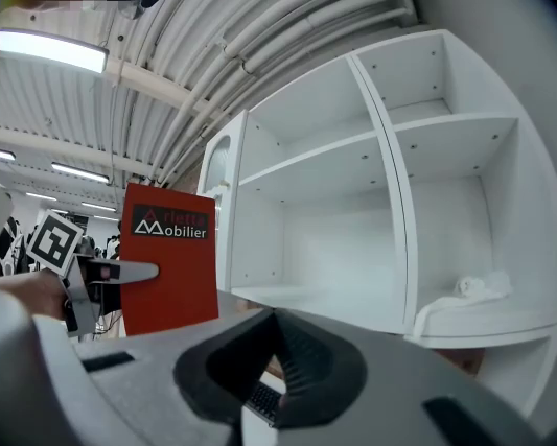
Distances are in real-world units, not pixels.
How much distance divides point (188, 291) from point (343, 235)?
44.2cm

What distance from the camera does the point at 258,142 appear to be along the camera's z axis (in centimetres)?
57.4

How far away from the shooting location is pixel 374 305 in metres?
0.26

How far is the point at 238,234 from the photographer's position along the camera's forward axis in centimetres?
45.9

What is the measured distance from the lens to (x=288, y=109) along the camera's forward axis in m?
0.52

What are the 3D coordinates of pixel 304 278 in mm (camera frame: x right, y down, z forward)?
(92, 195, 531)

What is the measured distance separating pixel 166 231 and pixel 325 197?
1.551 feet

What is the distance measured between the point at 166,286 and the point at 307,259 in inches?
16.98

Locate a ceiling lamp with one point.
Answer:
(41,49)

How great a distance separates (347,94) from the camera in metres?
0.43

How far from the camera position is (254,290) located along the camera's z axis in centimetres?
40.2

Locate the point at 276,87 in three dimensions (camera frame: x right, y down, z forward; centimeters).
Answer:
(-2.0, -101.1, 98.3)

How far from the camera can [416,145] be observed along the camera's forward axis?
0.23 metres

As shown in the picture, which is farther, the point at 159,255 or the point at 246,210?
the point at 246,210

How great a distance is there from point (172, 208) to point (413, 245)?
15.62 inches

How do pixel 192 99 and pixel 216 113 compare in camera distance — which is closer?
pixel 192 99

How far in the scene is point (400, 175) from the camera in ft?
0.67

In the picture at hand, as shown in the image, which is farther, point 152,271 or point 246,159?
point 246,159
